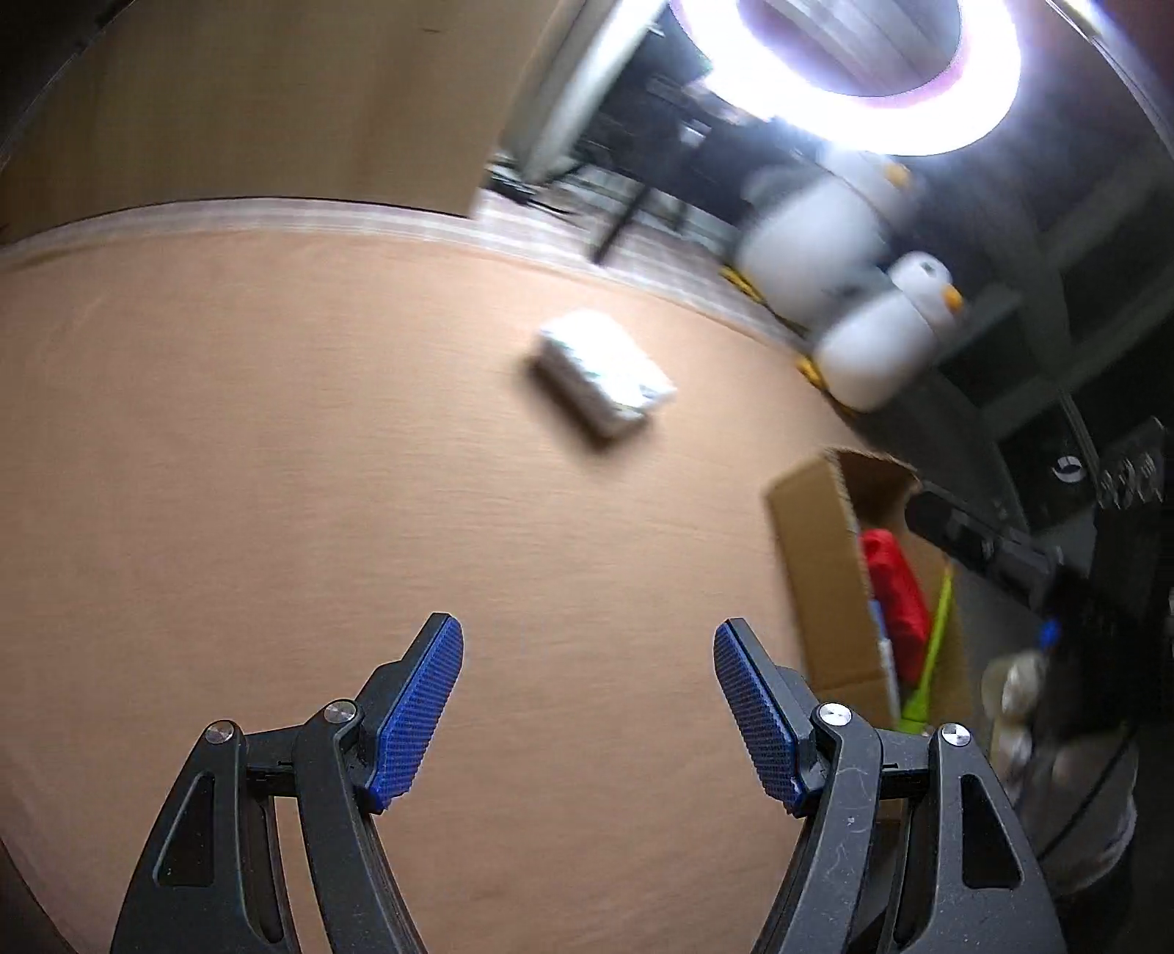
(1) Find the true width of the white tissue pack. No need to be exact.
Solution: 8 cm
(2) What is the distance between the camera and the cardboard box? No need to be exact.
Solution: 27 cm
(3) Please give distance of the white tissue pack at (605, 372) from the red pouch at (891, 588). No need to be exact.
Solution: 24 cm
